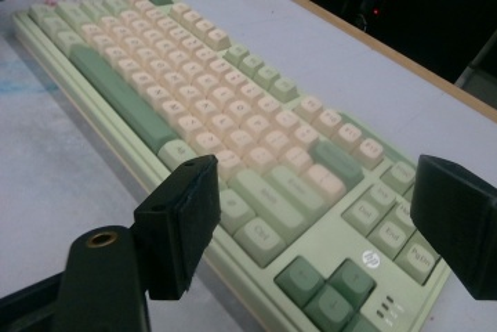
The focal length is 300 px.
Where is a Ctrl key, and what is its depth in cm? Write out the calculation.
Position in the image: (261, 242)
Edge pixels: (244, 226), (275, 257)
Apparent span = sqrt((275 - 244)^2 + (257 - 226)^2) = 44 px
True span ≈ 2.2 cm
Distance from the camera = focal length * true span / apparent span = 300 * 2.2 / 44 = 15.0 cm
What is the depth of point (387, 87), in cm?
36.8
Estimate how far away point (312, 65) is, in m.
0.359
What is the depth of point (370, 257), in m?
0.165
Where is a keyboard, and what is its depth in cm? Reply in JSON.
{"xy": [319, 253], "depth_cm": 16.1}
